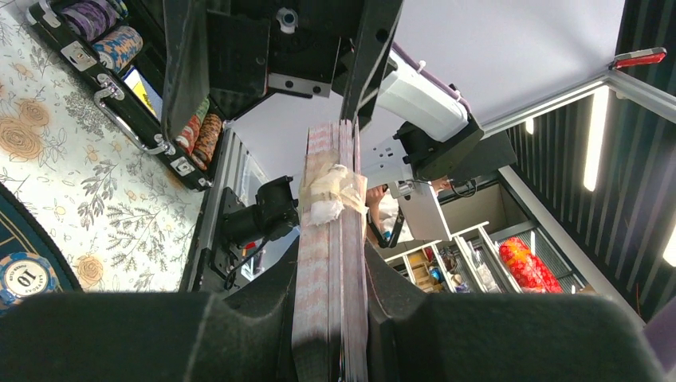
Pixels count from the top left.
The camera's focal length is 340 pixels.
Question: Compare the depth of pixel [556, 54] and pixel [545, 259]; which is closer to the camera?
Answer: Pixel [556, 54].

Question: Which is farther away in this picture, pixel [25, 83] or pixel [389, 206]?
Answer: Pixel [389, 206].

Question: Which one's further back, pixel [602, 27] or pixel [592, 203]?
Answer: Pixel [592, 203].

